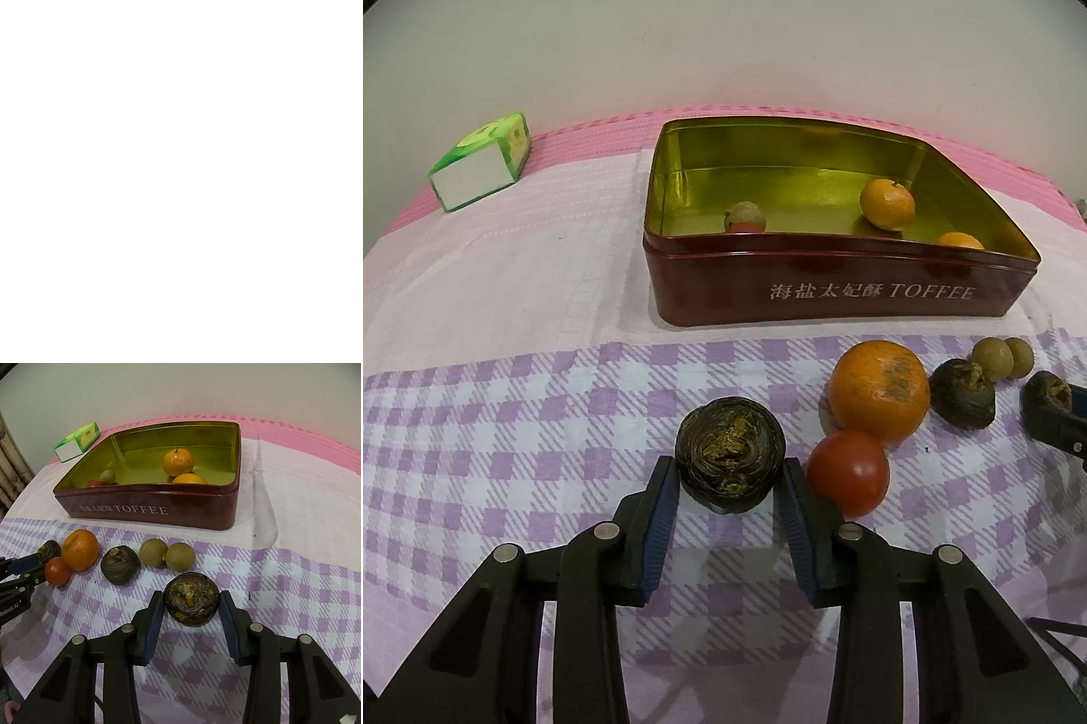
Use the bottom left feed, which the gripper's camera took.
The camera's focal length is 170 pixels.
Query: Determine whether the open toffee tin located at column 147, row 513 is positioned farther from the camera than the point at column 135, row 465. Reply YES or NO.
Result: NO
Query: Distance from camera to the point at column 325, row 531: does it exceed 60 mm? Reply YES or NO.
Result: YES
Query: How distant is the point at column 327, row 548 from the point at column 253, row 551?
Result: ~86 mm
Query: Guess how far the point at column 159, row 495 is from the lens.
Result: ~141 mm
Query: Estimate how far from the lens the point at column 331, row 542 is.
Result: ~127 mm
Query: What depth does the camera see the point at column 253, row 551 at?
Result: ~139 mm
Query: How far away does the point at column 327, row 548 sit from the point where this was shot?
Result: ~125 mm
Query: Give the depth of the point at column 204, row 548 relative to the camera.
Result: ~150 mm
